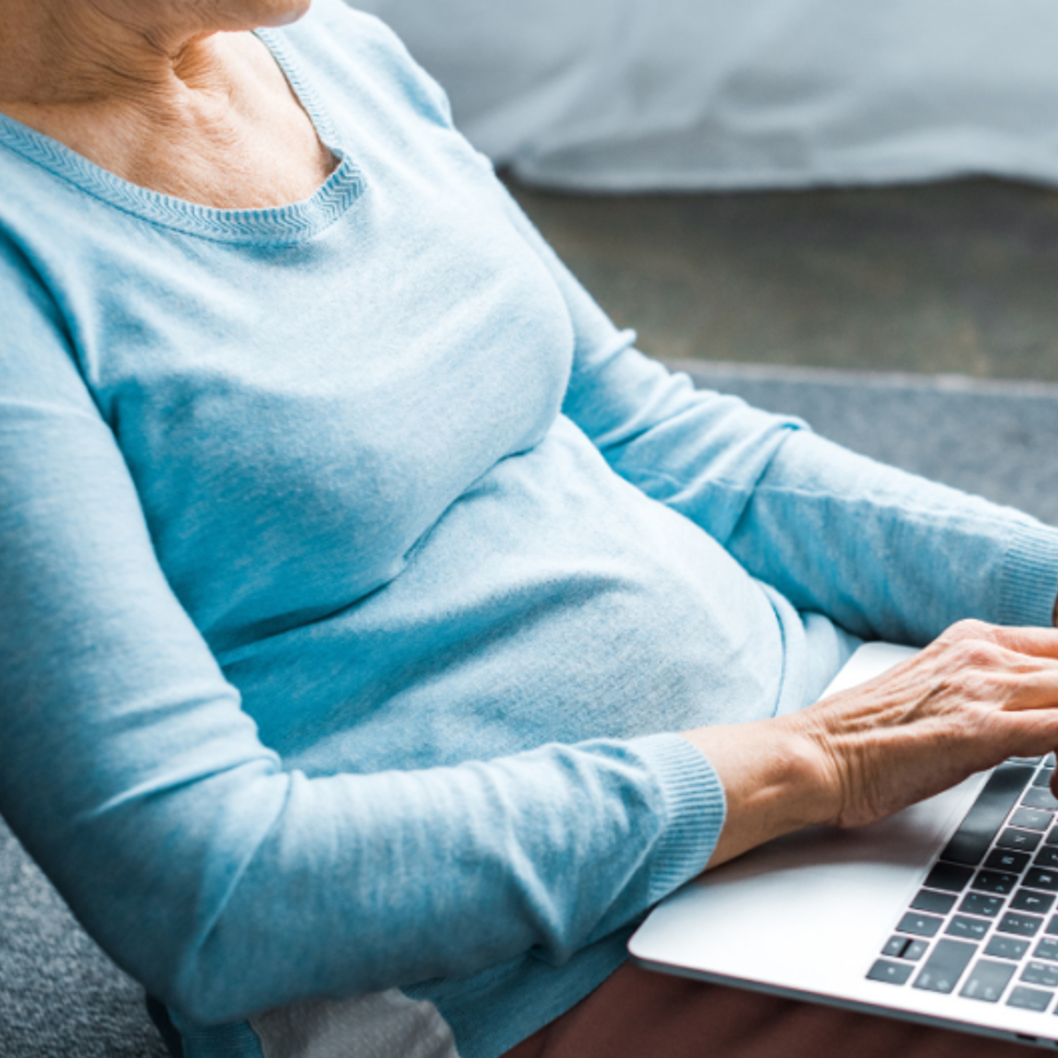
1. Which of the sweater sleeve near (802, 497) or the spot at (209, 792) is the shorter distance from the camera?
spot at (209, 792)
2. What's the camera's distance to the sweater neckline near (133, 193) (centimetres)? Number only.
95.6
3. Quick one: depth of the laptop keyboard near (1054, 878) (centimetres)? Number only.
98.1
